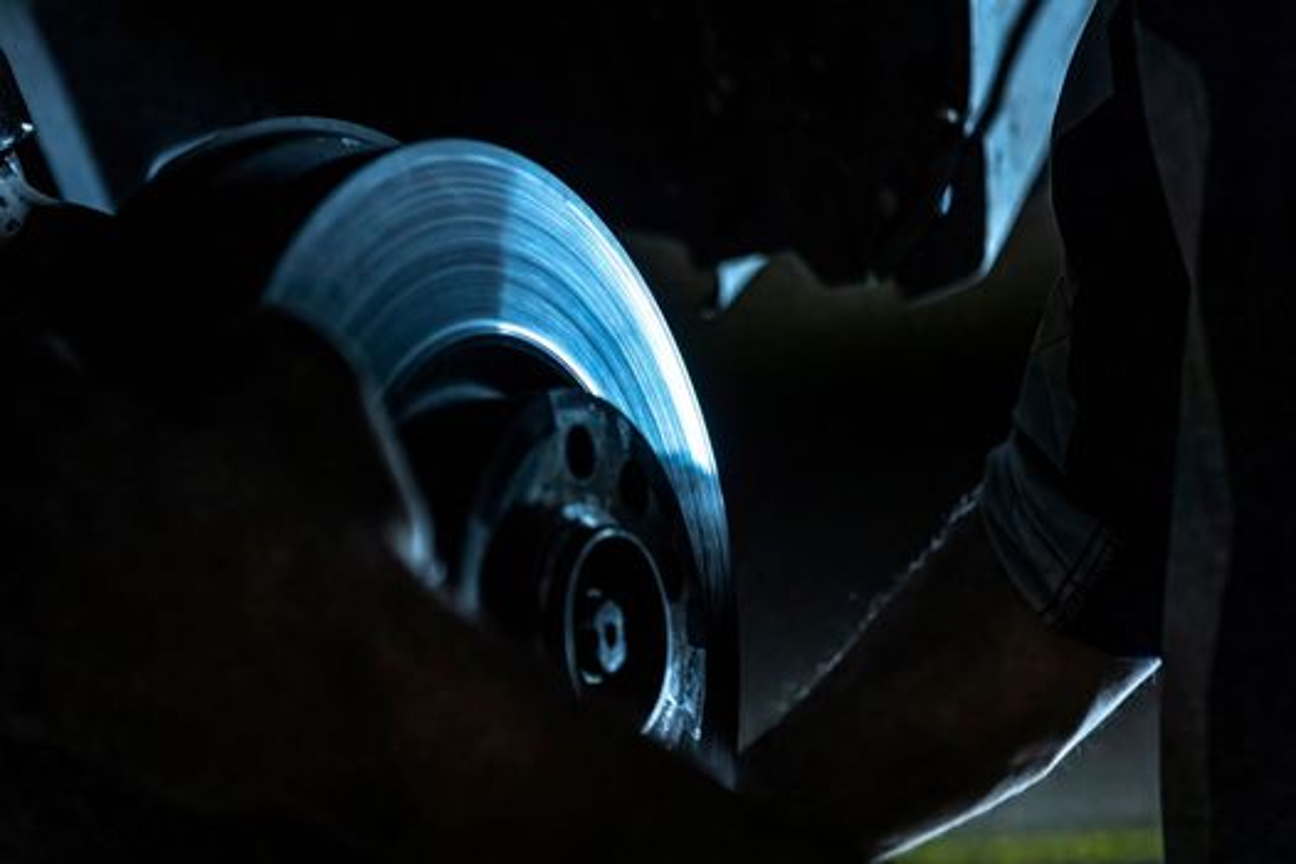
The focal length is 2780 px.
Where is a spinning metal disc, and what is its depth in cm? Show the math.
Pixel: (544, 304)
Edge pixels: (371, 161), (731, 744)
Apparent size = √((731 - 371)² + (744 - 161)²) = 685 px
Actual size ≈ 28.0 cm
Depth = focal length · actual size / apparent size = 2780 · 28.0 / 685 = 113.6 cm
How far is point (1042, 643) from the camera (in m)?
1.247
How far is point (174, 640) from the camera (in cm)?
90.2
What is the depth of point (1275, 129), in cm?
108.7
